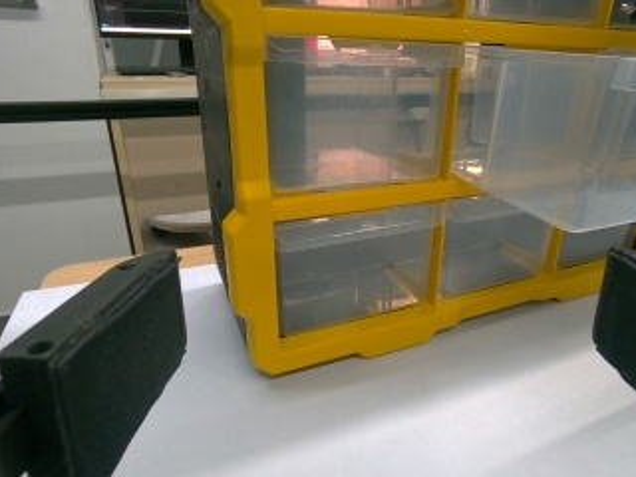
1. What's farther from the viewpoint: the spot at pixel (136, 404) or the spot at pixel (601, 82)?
spot at pixel (601, 82)
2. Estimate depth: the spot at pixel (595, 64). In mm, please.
178
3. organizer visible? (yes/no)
yes
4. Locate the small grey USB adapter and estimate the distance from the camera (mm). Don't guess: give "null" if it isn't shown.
null
